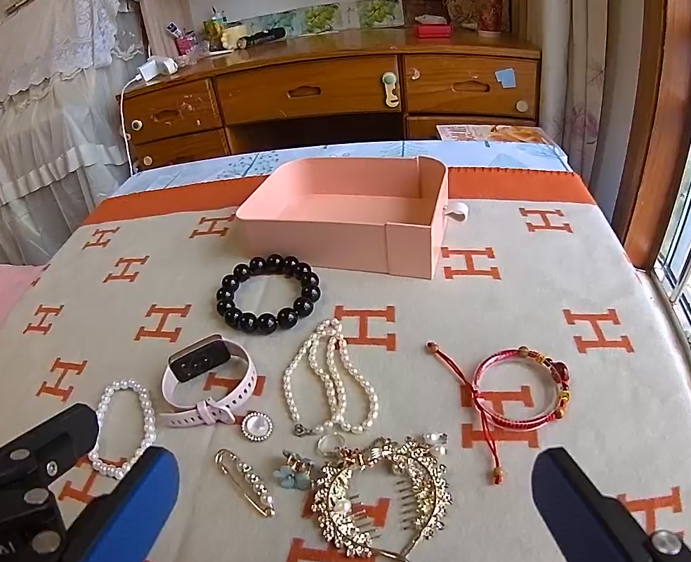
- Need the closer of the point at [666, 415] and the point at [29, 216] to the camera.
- The point at [666, 415] is the nearer one.
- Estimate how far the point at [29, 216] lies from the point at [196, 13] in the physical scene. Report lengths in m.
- About 0.988 meters.
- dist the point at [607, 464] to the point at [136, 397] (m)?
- Roughly 0.319 meters in a straight line.
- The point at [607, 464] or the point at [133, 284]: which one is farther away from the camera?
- Probably the point at [133, 284].
